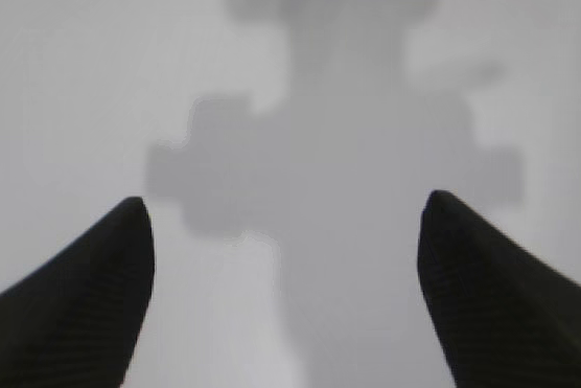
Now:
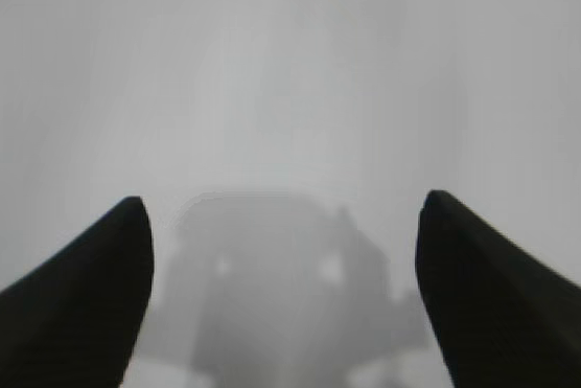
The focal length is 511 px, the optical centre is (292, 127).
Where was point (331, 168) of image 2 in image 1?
out of view
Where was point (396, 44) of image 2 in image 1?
out of view
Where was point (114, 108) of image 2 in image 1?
out of view
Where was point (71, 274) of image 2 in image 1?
on the gripper
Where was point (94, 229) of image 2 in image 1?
on the gripper
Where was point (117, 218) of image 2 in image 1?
on the gripper
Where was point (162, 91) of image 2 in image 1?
out of view
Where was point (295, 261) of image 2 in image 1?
out of view
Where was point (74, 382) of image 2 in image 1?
on the gripper
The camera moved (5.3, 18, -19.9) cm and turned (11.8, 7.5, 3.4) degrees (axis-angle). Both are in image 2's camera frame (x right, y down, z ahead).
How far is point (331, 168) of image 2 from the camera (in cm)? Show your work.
In image 1: out of view, so can't triangulate
Depth: about 29.9 cm
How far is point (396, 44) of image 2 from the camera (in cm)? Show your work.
In image 1: out of view, so can't triangulate
Depth: about 34.4 cm
